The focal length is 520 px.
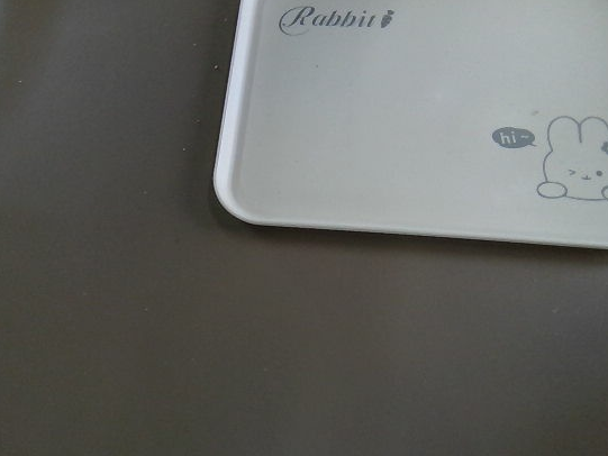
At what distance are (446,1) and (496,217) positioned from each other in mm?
176

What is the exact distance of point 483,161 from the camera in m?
0.36

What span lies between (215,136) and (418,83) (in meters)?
0.15

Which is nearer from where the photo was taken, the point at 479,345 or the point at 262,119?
the point at 479,345

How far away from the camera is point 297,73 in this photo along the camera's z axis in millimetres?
391

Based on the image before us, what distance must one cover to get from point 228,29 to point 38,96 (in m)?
0.15

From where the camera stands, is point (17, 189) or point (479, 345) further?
point (17, 189)

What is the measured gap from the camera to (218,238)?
35.4 cm

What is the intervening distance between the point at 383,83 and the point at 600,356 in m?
0.23

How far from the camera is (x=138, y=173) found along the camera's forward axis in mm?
374

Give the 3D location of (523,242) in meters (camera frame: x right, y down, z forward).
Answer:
(0.139, 0.009, 0.331)

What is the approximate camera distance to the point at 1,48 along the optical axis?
0.42m

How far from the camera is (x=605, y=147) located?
0.35 meters

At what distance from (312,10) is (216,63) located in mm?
86

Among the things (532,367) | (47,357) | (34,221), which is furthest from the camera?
(34,221)

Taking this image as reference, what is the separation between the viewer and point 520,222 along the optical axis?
13.48 inches

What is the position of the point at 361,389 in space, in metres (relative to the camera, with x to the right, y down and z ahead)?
(0.035, 0.099, 0.316)

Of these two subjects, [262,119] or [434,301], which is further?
[262,119]

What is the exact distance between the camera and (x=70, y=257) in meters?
0.36

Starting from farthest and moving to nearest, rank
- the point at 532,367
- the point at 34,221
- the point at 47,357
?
the point at 34,221
the point at 47,357
the point at 532,367

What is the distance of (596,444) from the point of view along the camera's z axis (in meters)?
0.30

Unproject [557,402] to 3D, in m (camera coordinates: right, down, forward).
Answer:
(0.151, 0.104, 0.307)

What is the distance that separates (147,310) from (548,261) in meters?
0.26
